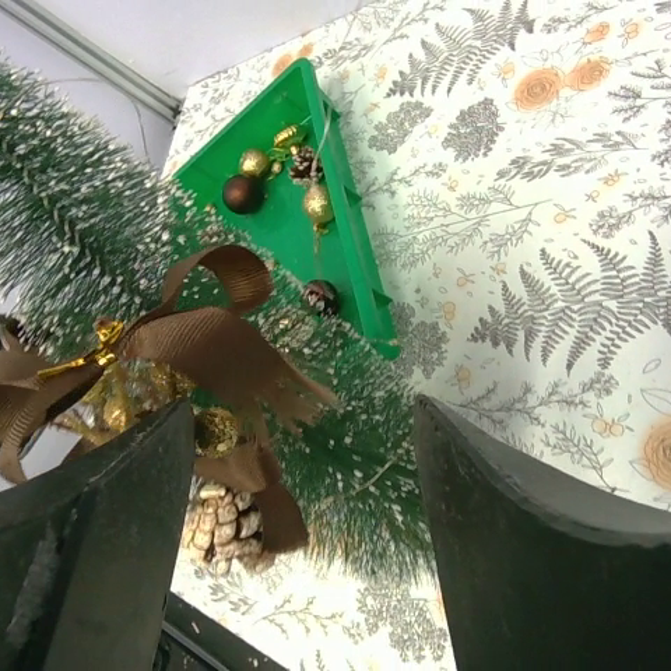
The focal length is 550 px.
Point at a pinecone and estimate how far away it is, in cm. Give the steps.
Location: (306, 171)
Opposite edges: (306, 147), (306, 185)
Apparent size = 185 - 147 = 38 px
True size: about 4.0 cm
Distance = focal length * true size / apparent size = 550 * 4.0 / 38 = 57.9 cm
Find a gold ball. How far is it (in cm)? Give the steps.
Location: (319, 208)
Opposite edges: (313, 186), (322, 224)
Apparent size = sqrt((322 - 313)^2 + (224 - 186)^2) = 39 px
True size: about 3.9 cm
Distance = focal length * true size / apparent size = 550 * 3.9 / 39 = 55.0 cm
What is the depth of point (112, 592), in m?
0.09
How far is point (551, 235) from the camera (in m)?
0.42
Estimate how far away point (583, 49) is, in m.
0.44
